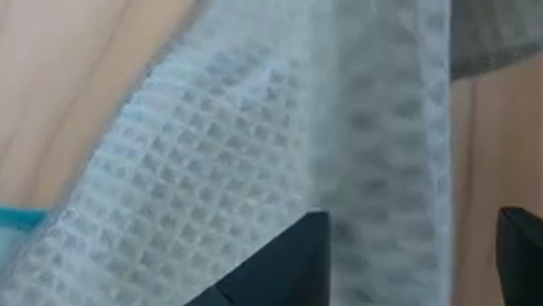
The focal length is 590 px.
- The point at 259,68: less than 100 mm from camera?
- no
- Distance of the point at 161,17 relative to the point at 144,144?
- approx. 66 mm
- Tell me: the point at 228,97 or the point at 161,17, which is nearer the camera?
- the point at 228,97
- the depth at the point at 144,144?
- approx. 227 mm
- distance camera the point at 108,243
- approx. 214 mm
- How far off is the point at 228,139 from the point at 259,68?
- approx. 32 mm
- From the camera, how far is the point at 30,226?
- approx. 229 mm
